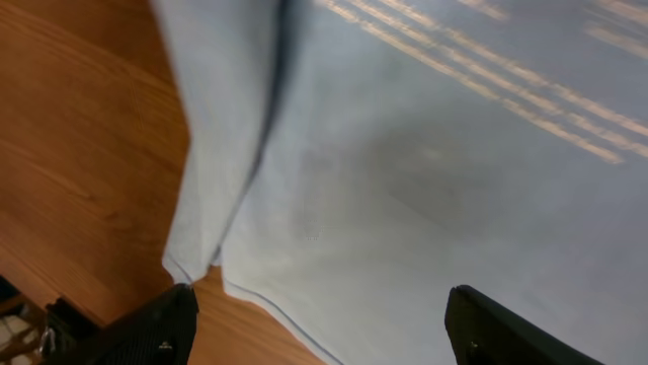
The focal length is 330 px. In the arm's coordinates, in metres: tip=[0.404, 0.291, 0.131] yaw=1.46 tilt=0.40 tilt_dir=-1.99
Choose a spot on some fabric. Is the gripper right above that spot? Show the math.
Fabric: pixel (449, 173)
Going straight down, the gripper lands at: (400, 174)
Offset right in the image ≈ 0.031 m
Offset up in the image ≈ 0.004 m
Image right, in the arm's axes = (cos(yaw), sin(yaw)) = (cos(1.46), sin(1.46)) = (0.111, 0.994)
Image up, in the arm's axes = (-sin(yaw), cos(yaw)) = (-0.994, 0.111)
Move = offset right * image right + offset up * image up = 0.031 * (0.111, 0.994) + 0.004 * (-0.994, 0.111) = (-0.001, 0.031) m
Target = tip + move = (0.404, 0.291) + (-0.001, 0.031) = (0.403, 0.322) m
Distance to move = sqrt((-0.001)^2 + 0.031^2) = 0.031 m
Lined up (within 0.02 m)? 0.031 >= 0.02, so no
